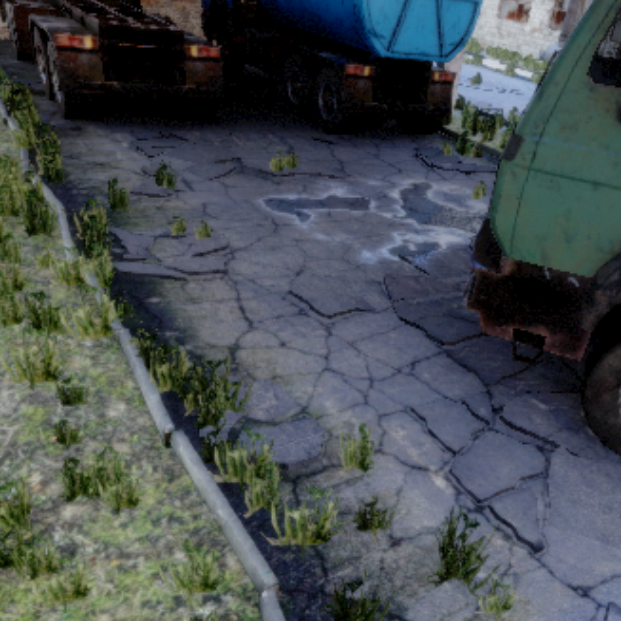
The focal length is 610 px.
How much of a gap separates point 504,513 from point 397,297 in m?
3.33

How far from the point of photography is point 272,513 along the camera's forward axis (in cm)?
353

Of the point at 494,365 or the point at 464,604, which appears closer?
the point at 464,604

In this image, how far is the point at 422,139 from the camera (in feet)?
46.8

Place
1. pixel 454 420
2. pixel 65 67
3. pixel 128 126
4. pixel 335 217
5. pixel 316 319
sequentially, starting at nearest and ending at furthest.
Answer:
pixel 454 420
pixel 316 319
pixel 335 217
pixel 65 67
pixel 128 126

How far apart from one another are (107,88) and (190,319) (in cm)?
693

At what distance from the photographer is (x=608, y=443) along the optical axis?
4.52 m

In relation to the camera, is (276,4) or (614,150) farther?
(276,4)

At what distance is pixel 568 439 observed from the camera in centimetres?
462

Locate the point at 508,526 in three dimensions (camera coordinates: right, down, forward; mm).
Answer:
(1331, 1457, 3793)

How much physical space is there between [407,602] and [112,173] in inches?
321

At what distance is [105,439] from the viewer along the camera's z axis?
4450 mm

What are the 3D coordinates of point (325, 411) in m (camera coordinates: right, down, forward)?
(0.15, 0.83, 4.88)

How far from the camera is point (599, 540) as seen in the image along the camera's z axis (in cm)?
374

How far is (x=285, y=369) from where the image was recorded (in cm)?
539

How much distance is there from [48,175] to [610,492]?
27.0ft

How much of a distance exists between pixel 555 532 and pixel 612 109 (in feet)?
8.95

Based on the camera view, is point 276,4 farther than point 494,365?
Yes

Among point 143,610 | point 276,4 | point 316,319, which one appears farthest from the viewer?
point 276,4

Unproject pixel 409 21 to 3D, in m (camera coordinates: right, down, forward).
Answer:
(2.01, -5.46, 12.29)

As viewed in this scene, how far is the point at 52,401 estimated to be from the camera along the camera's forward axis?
4.81m

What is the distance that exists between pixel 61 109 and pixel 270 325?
319 inches

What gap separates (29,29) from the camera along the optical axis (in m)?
13.5
